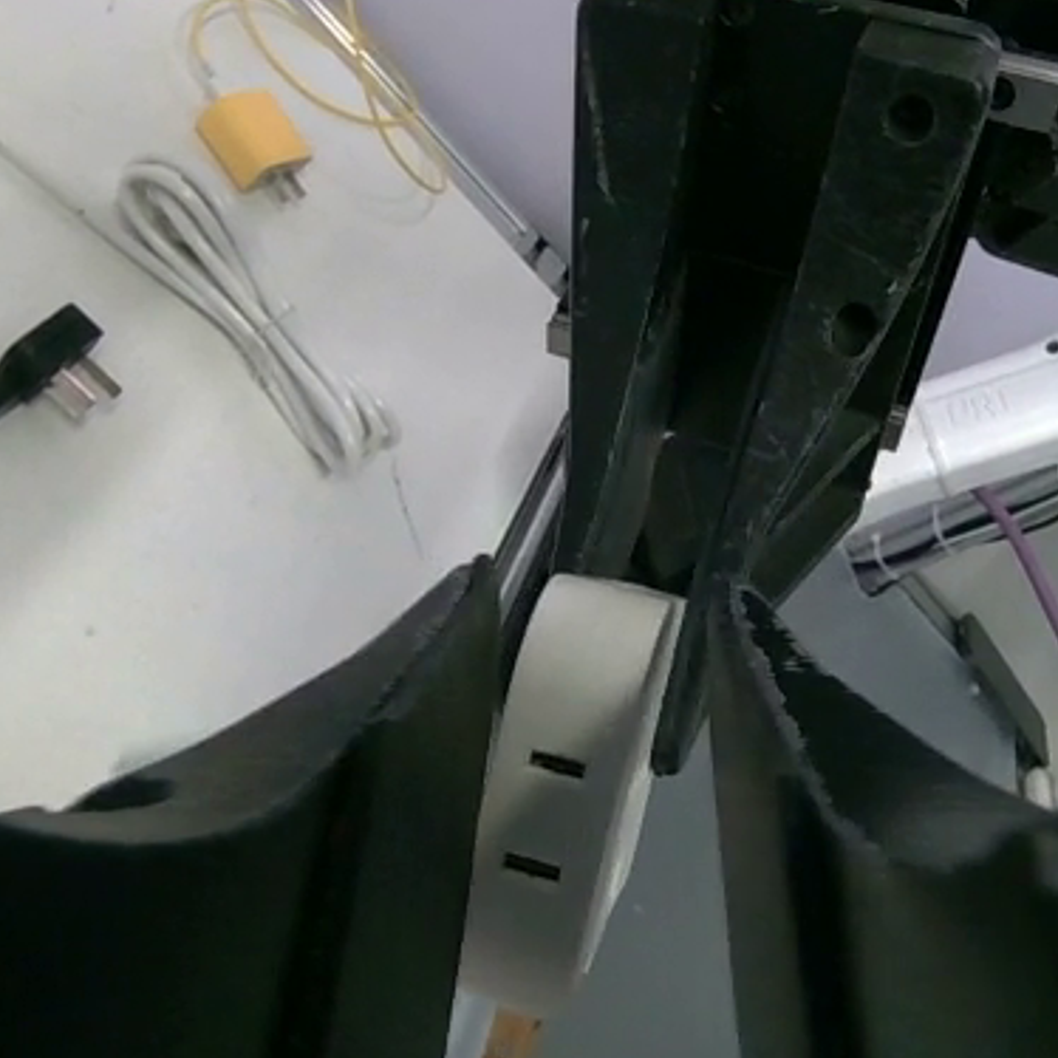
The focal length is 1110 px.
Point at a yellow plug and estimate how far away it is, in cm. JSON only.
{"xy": [250, 137], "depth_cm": 56.1}
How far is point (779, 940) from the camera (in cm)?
7.4
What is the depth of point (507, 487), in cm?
63.8
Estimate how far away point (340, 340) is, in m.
0.58
